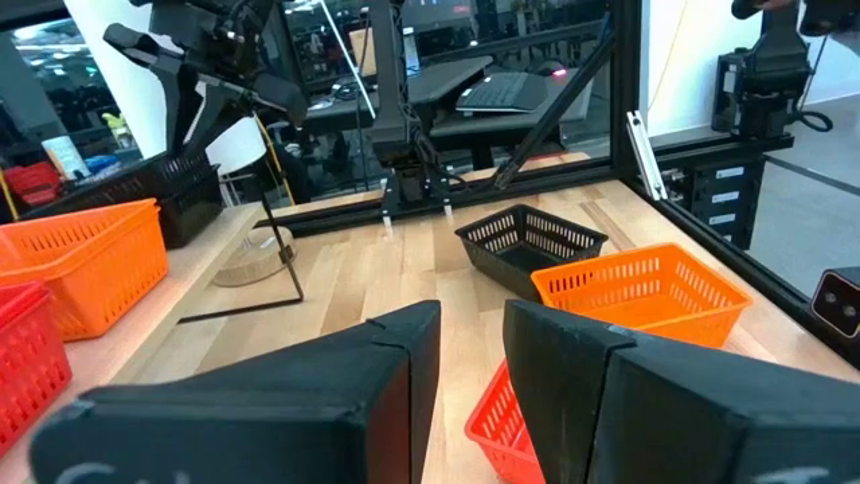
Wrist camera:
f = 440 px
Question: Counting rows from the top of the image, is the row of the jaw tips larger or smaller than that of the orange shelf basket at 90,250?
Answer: Larger

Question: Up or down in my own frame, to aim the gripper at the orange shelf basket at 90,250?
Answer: Down

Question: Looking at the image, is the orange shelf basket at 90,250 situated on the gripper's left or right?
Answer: Left

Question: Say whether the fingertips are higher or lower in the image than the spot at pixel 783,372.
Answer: Higher

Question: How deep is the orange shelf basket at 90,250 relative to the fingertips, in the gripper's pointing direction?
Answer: 17.1 centimeters

